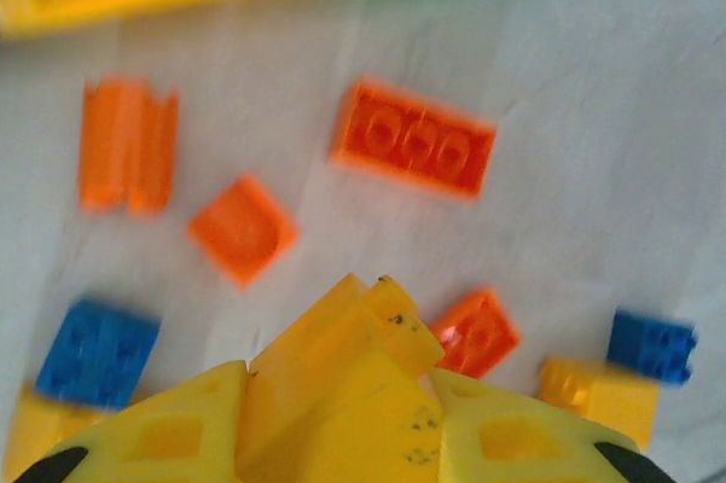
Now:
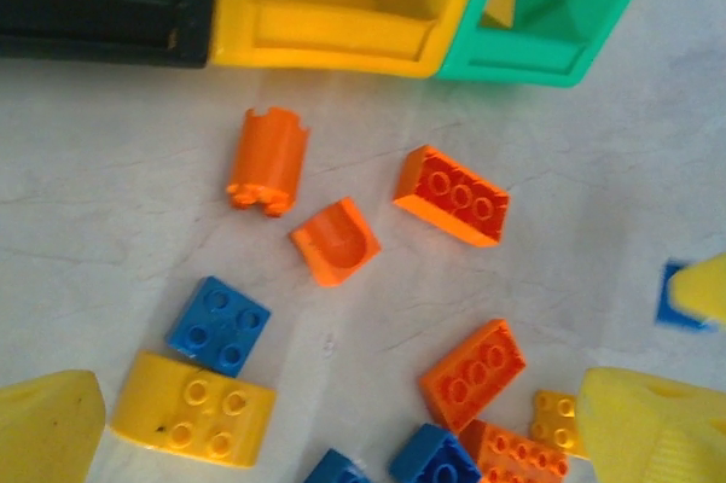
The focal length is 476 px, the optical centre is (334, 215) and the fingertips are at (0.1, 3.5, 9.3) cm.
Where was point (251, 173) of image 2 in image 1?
[93, 172]
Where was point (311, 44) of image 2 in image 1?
out of view
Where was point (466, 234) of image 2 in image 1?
[433, 191]
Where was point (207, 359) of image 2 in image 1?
[82, 393]
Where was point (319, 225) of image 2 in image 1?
[215, 214]
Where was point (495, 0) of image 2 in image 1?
out of view
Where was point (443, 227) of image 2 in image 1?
[401, 183]
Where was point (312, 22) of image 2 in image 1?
out of view
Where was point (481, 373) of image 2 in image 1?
[459, 357]
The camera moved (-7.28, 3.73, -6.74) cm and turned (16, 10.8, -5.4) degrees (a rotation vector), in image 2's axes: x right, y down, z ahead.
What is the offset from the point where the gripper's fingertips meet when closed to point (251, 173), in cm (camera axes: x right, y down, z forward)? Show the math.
Same point in image 1: (93, 172)
Lens distortion: small
Without the rotation = (93, 172) rotated by (-16, -10.8, 5.4) degrees = (-37, 279)
Parallax in x = -37 − 251 = -288 px
Pixels from centre = -37 − 334 = -371 px
Depth = (focal length × move right − pixels from centre × move ahead) / parallax = (476 × (-7.28) − (-371) × (-6.74)) / (-288) = (-3465.28 − 2500.54) / (-288) = -5965.82 / (-288) = 20.7 cm
Right of the camera = (x − centre x) × depth / focal length = (251 − 334) × 20.7 / 476 = -3.6 cm
Down from the camera = (y − centre y) × depth / focal length = (173 − 215) × 20.7 / 476 = -1.8 cm
Offset = (right, down, depth) − fingertips = (-3.6, -1.8, 20.7) − (0.1, 3.5, 9.3) = (-3.7, -5.3, 11.4) cm
If I closed now, would that point be between the fingertips? no
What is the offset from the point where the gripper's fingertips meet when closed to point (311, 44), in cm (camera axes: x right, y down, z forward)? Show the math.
Same point in image 1: out of view, so can't triangulate
Estimated depth ≈ 21.4 cm
Right of the camera = (x − centre x) × depth / focal length = (311 − 334) × 21.4 / 476 = -1.0 cm
Down from the camera = (y − centre y) × depth / focal length = (44 − 215) × 21.4 / 476 = -7.7 cm
Offset = (right, down, depth) − fingertips = (-1.0, -7.7, 21.4) − (0.1, 3.5, 9.3) = (-1.1, -11.2, 12.1) cm
If I closed now, would that point be between the fingertips? no
